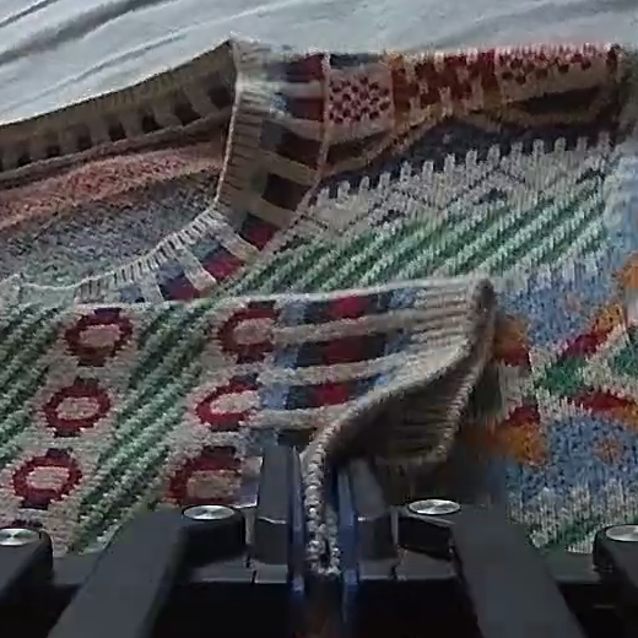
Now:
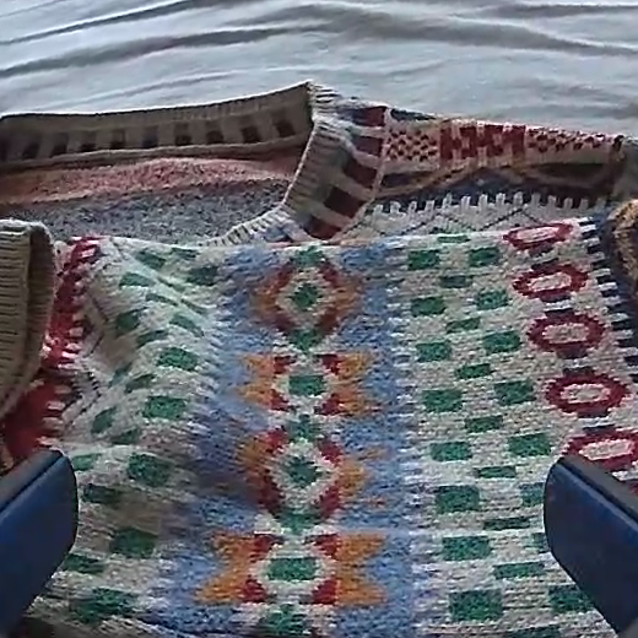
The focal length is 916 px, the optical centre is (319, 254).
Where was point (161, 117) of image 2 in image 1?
[88, 111]
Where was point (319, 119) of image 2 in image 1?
[242, 88]
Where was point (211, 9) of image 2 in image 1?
out of view
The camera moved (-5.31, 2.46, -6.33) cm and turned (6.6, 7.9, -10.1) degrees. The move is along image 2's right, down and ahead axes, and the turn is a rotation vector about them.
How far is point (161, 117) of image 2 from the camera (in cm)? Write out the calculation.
Match in image 1: (88, 111)
Lens distortion: too large to triangulate
Depth ≈ 37.8 cm
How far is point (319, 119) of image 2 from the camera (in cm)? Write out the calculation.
Match in image 1: (242, 88)
Lens distortion: small
Corrected for the turn = (242, 88) rotated by (-6.6, -7.9, 10.1) degrees = (137, 171)
Shift in x = 137 − 319 = -182 px
Pixels from centre = 137 − 319 = -182 px
Depth = (focal length × move right − pixels from centre × move ahead) ÷ shift = (916 × (-5.31) − (-182) × (-6.33)) ÷ (-182) = (-4863.96 − 1152.06) ÷ (-182) = -6016.02 ÷ (-182) = 33.1 cm
